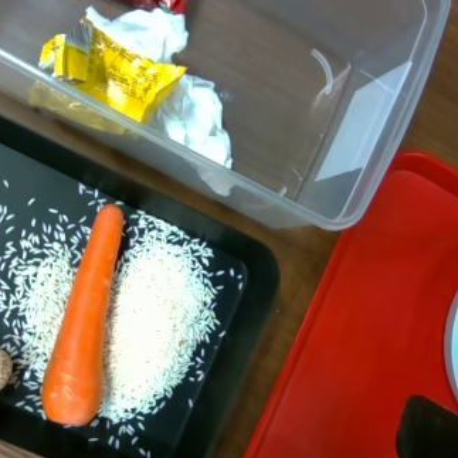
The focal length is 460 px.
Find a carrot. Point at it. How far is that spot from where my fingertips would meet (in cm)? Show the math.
Where the fingertips would meet: pixel (174, 419), depth ≈ 9.5 cm
Carrot: pixel (73, 380), depth ≈ 29.2 cm
Ahead = object depth - fingertip depth = 29.2 - 9.5 = 19.7 cm
Right of the fingertips ≈ -6.6 cm
Down from the fingertips ≈ 4.5 cm
Distance = √(ahead² + right² + down²) = √(19.7² + (-6.6)² + 4.5²) = 21.3 cm
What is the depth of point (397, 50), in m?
0.317
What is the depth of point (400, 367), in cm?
37.3
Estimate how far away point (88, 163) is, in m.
0.322
